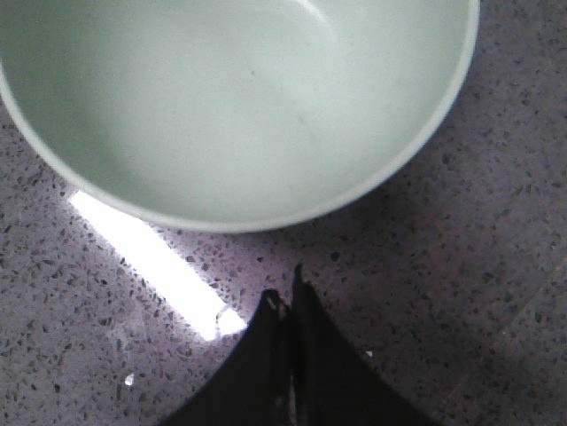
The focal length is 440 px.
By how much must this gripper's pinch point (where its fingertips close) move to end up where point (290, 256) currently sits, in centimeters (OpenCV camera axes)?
(0.1, -1.2, 4.7)

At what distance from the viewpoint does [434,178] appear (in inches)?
6.65

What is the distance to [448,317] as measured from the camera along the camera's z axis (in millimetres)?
160

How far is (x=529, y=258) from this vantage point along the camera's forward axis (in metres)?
0.164

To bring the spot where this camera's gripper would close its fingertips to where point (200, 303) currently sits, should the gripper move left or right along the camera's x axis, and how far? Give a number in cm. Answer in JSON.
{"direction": "left", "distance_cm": 3.2}

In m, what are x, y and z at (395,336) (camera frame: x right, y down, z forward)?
(0.042, 0.048, 0.159)

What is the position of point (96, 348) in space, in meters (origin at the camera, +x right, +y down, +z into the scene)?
(-0.066, 0.052, 0.158)

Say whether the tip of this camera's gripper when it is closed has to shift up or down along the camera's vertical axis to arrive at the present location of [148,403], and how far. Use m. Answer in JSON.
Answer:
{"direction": "down", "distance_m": 0.039}

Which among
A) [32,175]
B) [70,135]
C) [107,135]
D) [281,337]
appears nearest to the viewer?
[281,337]

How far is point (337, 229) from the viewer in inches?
6.50

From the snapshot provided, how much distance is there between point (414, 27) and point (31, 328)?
16.7 centimetres

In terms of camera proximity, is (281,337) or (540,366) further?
(540,366)

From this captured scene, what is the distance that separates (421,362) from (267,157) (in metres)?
0.092

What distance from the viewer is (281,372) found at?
3.16 inches

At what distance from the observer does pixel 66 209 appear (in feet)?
0.546

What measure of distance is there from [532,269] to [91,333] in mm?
163

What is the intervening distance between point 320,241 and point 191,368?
6.5 centimetres

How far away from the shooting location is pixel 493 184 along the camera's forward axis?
0.554 ft

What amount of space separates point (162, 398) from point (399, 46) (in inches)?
5.71

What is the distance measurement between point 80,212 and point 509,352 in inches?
6.53

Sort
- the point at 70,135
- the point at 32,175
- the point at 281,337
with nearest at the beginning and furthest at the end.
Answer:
the point at 281,337 < the point at 70,135 < the point at 32,175

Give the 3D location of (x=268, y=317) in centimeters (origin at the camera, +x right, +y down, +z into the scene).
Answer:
(-0.3, 2.5, 9.6)

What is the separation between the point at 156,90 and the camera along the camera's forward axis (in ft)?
0.543

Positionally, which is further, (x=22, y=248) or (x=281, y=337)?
(x=22, y=248)

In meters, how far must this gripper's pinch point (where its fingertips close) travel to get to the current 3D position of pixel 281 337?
0.028

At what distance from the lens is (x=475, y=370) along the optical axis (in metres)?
0.157

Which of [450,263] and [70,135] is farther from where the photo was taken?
[450,263]
